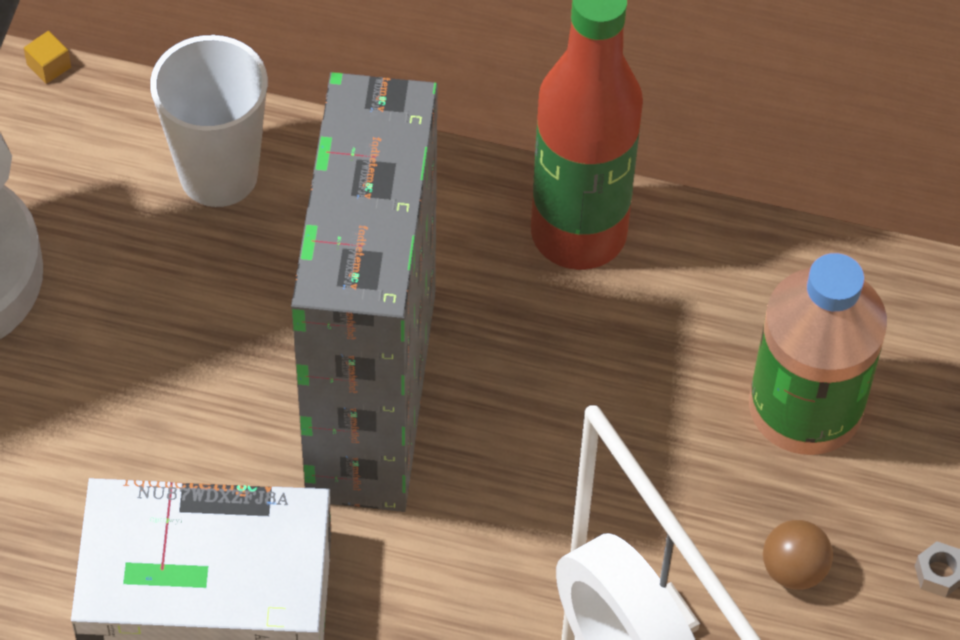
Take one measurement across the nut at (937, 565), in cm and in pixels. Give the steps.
Actual size ≈ 3.0 cm
Edges: (937, 542), (937, 594)
Size in pixels = 594 - 542 = 52 px
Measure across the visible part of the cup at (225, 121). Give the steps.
Actual size ≈ 6.1 cm
Edges: (161, 121), (263, 121)
Size in pixels = 263 - 161 = 102 px
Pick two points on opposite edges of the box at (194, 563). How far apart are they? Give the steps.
Actual size ≈ 13.8 cm
Edges: (79, 558), (328, 570)
Size in pixels = √((328 - 79)² + (570 - 558)²) = 249 px
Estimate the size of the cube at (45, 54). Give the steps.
Actual size ≈ 2.7 cm
Edges: (35, 39), (59, 74)
Size in pixels = √((59 - 35)² + (74 - 39)²) = 42 px
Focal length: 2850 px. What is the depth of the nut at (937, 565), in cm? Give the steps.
Distance = focal length · actual size / size in pixels = 2850 · 3.0 / 52 = 164.4 cm
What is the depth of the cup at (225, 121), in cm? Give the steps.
Distance = focal length · actual size / size in pixels = 2850 · 6.1 / 102 = 170.4 cm
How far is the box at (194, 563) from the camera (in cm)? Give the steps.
Distance = focal length · actual size / size in pixels = 2850 · 13.8 / 249 = 158.0 cm
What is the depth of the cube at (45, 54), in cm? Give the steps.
Distance = focal length · actual size / size in pixels = 2850 · 2.7 / 42 = 183.2 cm
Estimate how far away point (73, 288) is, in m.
1.731
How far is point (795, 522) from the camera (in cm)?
161.9
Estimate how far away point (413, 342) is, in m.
1.568
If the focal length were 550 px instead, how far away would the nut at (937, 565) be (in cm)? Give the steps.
Distance = focal length · actual size / size in pixels = 550 · 3.0 / 52 = 31.7 cm
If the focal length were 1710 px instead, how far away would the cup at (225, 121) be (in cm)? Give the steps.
Distance = focal length · actual size / size in pixels = 1710 · 6.1 / 102 = 102.3 cm
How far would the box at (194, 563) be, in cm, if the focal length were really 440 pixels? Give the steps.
Distance = focal length · actual size / size in pixels = 440 · 13.8 / 249 = 24.4 cm
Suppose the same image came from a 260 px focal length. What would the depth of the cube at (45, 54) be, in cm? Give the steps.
Distance = focal length · actual size / size in pixels = 260 · 2.7 / 42 = 16.7 cm
